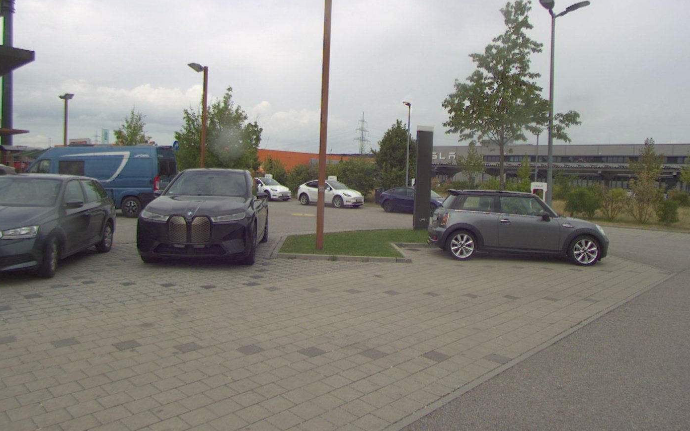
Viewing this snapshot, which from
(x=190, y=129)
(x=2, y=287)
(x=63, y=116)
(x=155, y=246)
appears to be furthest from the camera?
(x=63, y=116)

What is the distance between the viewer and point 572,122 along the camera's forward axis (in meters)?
13.1

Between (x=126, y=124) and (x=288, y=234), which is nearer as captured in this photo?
(x=288, y=234)

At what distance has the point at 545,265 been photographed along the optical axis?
383 inches

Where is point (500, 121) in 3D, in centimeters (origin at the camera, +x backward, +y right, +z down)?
(-1249, 392, -229)

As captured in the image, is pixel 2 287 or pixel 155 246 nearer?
pixel 2 287

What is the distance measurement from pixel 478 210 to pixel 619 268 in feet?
9.12

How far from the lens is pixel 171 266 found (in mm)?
8043

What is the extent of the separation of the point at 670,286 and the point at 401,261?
4301 mm

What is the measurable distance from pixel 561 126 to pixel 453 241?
4.73m

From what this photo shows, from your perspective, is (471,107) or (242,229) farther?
(471,107)

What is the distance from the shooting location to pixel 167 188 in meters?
9.17

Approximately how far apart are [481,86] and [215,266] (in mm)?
8326

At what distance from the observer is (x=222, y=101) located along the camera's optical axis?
2140 centimetres

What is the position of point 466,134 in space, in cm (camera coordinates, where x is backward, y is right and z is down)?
(-1398, 342, -219)

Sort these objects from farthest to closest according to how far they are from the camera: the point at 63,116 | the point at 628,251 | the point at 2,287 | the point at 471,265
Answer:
the point at 63,116, the point at 628,251, the point at 471,265, the point at 2,287

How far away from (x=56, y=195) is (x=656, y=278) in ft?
33.0

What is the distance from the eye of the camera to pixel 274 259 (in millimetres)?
9111

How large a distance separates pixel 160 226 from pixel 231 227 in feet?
3.67

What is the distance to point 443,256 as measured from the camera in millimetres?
10399

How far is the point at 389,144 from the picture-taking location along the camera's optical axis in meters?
35.5

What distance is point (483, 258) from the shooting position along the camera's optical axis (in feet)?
33.9

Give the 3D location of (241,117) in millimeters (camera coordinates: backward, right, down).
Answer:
(-21479, -4609, -4159)
